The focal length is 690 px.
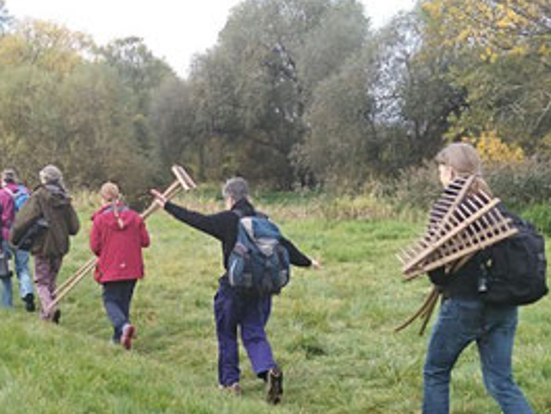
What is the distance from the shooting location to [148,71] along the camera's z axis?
53.5 meters

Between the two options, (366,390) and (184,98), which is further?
(184,98)

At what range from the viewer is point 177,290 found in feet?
33.8

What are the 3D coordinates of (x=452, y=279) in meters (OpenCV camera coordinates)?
(1.04, 0.45, 4.49)

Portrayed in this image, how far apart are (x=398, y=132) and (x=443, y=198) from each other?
969 inches

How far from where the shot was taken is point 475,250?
424 cm

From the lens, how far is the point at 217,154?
37519 mm

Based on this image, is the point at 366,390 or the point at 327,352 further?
the point at 327,352

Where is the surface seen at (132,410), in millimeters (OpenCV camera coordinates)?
(-980, 1399, 4576)

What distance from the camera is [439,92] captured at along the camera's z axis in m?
27.7

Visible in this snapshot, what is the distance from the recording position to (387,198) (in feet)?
63.3

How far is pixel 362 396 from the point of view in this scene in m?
6.10

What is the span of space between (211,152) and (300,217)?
19.4 m

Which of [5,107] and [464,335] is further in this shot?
[5,107]

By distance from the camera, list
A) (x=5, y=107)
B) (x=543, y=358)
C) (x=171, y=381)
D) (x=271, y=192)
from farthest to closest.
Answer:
(x=271, y=192) > (x=5, y=107) > (x=543, y=358) > (x=171, y=381)

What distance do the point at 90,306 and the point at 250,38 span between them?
26929mm

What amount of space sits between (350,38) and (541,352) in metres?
26.6

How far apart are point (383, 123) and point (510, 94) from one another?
258 inches

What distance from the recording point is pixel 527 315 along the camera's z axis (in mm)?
8291

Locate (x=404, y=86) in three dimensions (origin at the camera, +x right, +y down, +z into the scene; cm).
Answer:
(470, -456, 2803)

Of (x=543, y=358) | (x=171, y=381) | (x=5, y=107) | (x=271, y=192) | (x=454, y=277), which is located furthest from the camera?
(x=271, y=192)

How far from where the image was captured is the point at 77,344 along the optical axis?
661cm

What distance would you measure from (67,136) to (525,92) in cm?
1646
